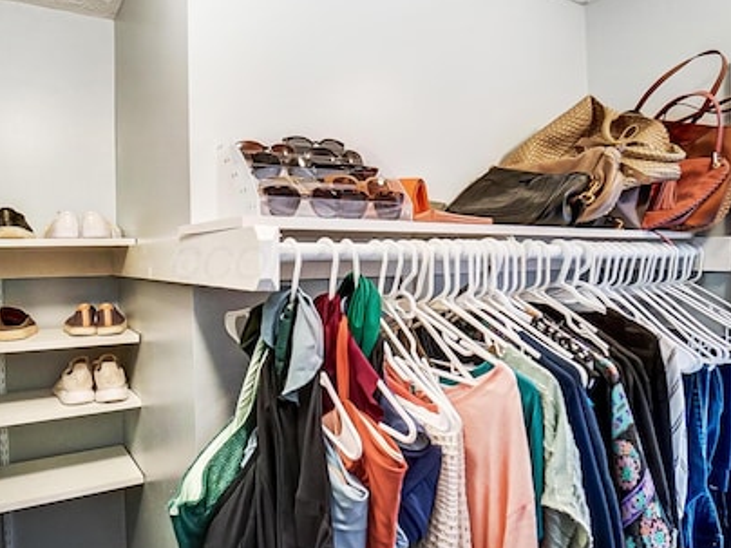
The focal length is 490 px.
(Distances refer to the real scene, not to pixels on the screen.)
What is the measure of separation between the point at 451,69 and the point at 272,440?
108cm

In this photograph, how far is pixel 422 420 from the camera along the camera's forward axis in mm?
715

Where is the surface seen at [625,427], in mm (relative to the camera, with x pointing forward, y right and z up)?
(901, 416, -252)

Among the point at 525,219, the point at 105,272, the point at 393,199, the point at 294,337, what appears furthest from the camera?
the point at 105,272

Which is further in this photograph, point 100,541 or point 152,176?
point 100,541

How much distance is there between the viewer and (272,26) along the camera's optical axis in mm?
1000

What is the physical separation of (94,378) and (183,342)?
0.57m

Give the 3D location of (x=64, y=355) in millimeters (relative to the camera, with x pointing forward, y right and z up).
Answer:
(1442, -969, -262)

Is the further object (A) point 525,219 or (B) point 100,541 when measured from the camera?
(B) point 100,541

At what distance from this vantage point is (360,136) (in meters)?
1.16

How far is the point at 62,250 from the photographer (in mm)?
1381

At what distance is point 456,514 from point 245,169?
0.64 metres

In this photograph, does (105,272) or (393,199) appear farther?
(105,272)

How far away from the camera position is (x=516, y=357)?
0.85m

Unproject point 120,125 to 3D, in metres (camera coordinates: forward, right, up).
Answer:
(1.44, -0.78, 0.47)

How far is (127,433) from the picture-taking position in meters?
1.46

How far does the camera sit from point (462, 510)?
0.72 m

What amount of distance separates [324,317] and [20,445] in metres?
1.24

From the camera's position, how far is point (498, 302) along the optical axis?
984 millimetres

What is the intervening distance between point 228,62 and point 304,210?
13.9 inches

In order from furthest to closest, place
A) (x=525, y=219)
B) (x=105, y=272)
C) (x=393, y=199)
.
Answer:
(x=105, y=272), (x=525, y=219), (x=393, y=199)

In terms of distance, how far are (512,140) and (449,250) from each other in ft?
2.45

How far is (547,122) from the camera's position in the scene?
160 centimetres
